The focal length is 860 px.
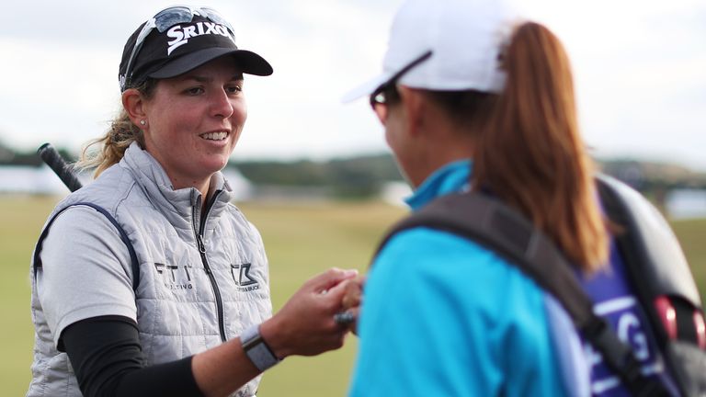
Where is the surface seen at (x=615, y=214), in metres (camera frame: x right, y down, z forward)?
(0.50, 0.03, 1.63)

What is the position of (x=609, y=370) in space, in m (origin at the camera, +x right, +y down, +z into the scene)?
(0.44, 0.30, 1.47)

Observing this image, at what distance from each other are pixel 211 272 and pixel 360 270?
14667 mm

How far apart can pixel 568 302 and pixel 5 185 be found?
4274cm

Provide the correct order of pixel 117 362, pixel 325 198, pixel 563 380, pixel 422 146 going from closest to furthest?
pixel 563 380 < pixel 422 146 < pixel 117 362 < pixel 325 198

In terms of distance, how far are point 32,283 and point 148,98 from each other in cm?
71

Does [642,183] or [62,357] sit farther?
[642,183]

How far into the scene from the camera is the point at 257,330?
2369mm

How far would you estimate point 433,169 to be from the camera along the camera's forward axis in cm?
166

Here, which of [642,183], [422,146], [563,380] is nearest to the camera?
[563,380]

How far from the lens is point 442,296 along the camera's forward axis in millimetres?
1375

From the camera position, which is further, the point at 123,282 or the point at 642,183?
the point at 642,183

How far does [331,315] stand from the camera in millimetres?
2256

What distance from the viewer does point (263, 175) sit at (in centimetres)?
5050

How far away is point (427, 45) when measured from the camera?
160cm

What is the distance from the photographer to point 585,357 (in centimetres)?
144

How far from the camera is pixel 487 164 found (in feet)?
4.92

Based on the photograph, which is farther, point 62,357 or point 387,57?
point 62,357

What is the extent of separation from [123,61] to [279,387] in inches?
218

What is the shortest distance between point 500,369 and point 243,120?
1.89 meters

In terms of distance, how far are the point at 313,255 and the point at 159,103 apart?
62.6ft

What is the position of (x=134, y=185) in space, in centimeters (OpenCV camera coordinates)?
(-70, -4, 275)

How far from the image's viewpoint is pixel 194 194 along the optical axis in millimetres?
2807
